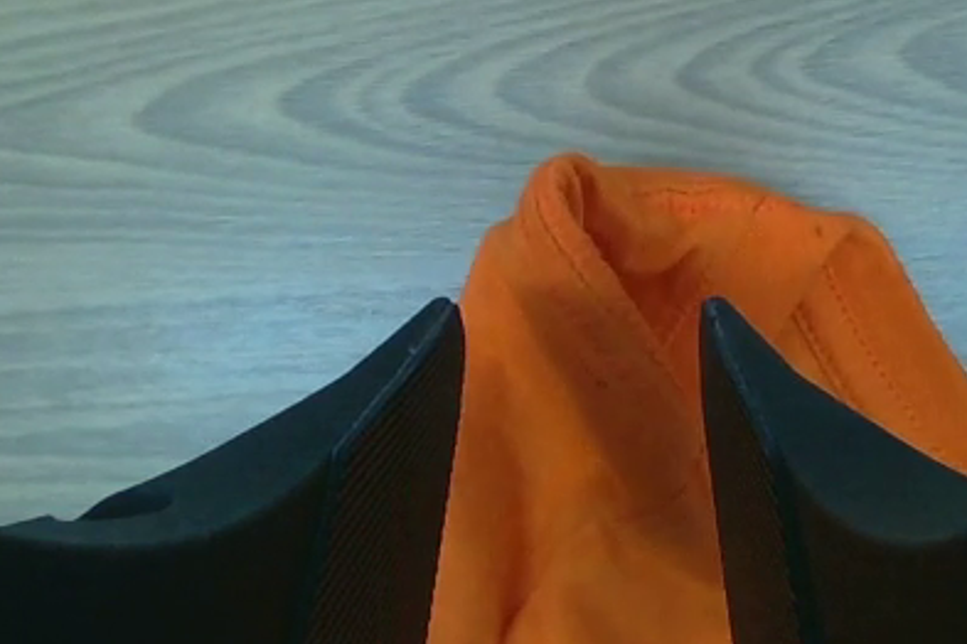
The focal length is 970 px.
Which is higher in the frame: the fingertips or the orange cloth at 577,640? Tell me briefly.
The fingertips are higher in the frame.
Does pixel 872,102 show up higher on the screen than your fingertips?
Yes.
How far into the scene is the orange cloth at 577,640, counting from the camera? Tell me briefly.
About 18.2 cm.
